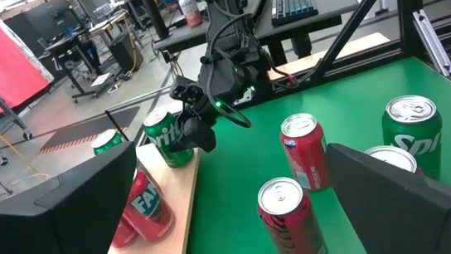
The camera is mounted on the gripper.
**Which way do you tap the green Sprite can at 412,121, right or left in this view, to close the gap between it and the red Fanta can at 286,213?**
left

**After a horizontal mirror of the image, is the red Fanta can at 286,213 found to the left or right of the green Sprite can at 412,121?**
right

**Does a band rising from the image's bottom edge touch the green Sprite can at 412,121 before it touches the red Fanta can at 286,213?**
no

